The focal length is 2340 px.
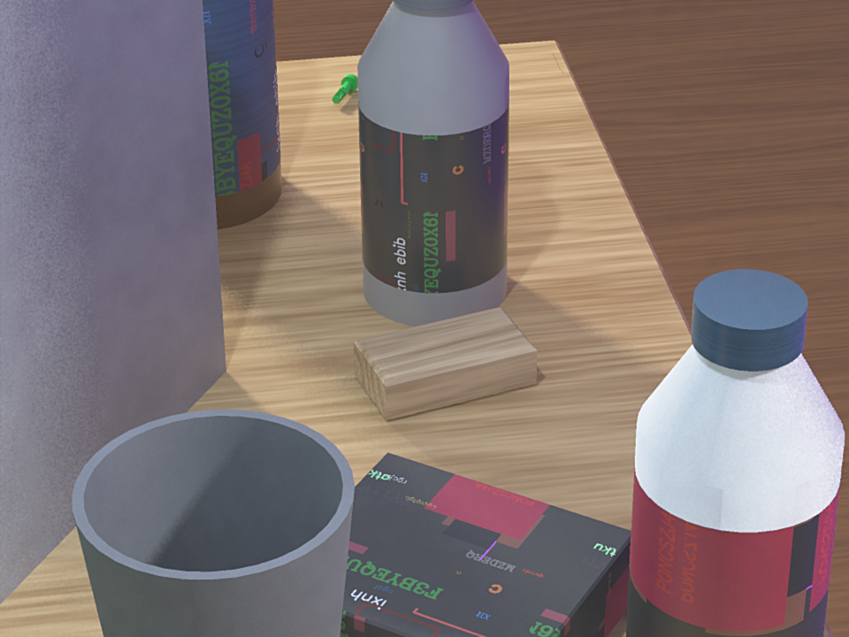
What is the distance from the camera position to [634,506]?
652 millimetres

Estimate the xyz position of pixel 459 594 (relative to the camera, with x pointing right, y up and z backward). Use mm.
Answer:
(10, -81, -688)

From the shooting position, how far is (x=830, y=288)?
206.4cm

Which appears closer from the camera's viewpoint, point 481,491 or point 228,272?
point 481,491

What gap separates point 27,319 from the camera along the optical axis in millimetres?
707

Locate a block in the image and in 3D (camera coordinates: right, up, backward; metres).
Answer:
[445,363], at (0.007, -0.015, -0.812)

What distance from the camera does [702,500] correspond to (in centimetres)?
62.3

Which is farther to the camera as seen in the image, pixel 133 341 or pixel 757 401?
pixel 133 341

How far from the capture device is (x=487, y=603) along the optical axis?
0.684 metres

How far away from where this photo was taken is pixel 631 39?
2.486 meters

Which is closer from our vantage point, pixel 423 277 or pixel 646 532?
pixel 646 532

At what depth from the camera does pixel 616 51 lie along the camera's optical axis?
246.2 centimetres

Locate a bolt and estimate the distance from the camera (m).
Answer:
(346,88), 1.013 m

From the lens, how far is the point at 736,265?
209.8 centimetres

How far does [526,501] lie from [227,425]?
0.128 metres

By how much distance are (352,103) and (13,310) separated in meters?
0.339

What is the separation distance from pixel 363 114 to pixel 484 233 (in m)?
0.062

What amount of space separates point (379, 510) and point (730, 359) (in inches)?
5.98

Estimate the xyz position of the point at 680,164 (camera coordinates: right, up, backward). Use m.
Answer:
(0.246, 0.149, -2.257)
